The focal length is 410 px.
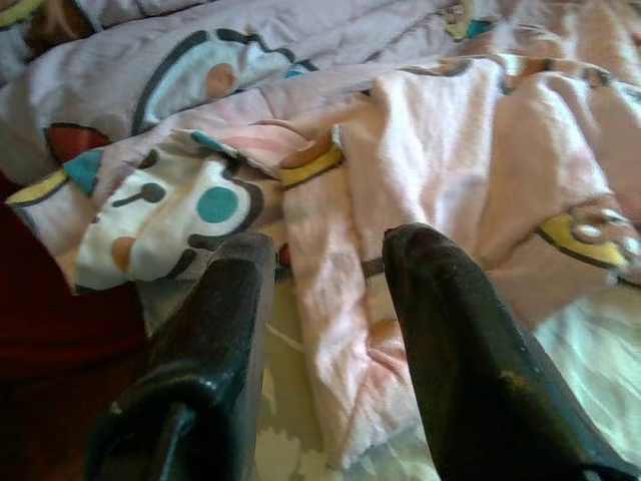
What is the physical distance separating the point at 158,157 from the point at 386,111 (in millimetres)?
163

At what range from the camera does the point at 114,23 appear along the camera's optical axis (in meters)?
0.360

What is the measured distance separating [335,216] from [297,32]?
237mm

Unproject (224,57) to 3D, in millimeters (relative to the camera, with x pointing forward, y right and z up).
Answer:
(352, -82, 158)

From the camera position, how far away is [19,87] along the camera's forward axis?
0.321m

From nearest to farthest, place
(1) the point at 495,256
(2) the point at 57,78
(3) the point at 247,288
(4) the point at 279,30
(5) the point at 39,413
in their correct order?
(3) the point at 247,288 → (1) the point at 495,256 → (2) the point at 57,78 → (4) the point at 279,30 → (5) the point at 39,413

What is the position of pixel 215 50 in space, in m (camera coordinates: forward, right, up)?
(0.351, -0.090, 0.164)

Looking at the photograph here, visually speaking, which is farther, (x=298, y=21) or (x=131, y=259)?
(x=298, y=21)

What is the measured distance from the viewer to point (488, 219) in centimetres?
26.0

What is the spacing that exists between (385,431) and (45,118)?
34.0 cm

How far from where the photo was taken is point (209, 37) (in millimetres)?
351

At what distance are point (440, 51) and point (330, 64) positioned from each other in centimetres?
16.2

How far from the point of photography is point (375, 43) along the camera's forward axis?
1.417ft

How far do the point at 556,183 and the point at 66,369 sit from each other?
2.654ft

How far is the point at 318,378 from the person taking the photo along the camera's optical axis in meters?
0.213

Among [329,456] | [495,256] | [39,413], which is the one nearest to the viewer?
[329,456]

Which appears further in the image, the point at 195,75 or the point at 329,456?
the point at 195,75

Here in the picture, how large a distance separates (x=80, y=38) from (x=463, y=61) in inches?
13.13

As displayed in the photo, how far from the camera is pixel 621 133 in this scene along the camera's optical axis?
0.292 meters

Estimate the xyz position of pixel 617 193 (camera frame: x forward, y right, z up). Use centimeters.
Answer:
(28.2, 21.4, 3.1)

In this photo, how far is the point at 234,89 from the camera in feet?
1.157

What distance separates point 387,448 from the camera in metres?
0.212

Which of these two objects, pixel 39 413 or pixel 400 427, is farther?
pixel 39 413
